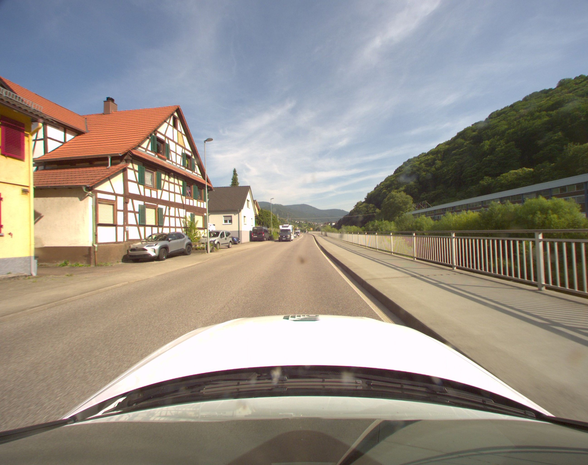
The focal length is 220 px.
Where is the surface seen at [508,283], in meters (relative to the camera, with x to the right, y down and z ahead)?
(4.79, 1.16, 5.00)

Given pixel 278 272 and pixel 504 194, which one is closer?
pixel 278 272

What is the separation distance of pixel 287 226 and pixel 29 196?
32.1m

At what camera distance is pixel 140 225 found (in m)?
13.5

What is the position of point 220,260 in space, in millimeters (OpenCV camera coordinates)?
(-4475, 1646, 12725)

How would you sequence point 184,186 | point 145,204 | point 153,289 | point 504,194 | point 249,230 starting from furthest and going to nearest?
point 504,194 → point 249,230 → point 184,186 → point 145,204 → point 153,289

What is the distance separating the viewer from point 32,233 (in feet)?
25.5

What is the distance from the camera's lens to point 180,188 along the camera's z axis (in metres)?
17.4

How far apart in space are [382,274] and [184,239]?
41.2 feet

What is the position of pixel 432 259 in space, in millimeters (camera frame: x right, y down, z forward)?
(4913, 1009, 8038)

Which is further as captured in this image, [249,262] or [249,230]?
[249,230]

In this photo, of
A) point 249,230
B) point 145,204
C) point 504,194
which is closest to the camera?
point 145,204

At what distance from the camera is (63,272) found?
9.52m

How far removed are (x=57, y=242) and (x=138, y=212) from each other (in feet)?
12.2

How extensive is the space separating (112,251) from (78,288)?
22.1 ft

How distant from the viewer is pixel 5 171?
717 cm

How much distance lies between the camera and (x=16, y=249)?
24.2ft

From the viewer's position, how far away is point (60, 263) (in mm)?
10749

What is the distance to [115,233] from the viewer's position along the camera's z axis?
39.1 feet

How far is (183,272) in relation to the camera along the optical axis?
29.2 feet

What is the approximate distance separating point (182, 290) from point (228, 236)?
1555 centimetres

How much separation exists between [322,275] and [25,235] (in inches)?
410

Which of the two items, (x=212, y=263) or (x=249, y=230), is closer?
(x=212, y=263)
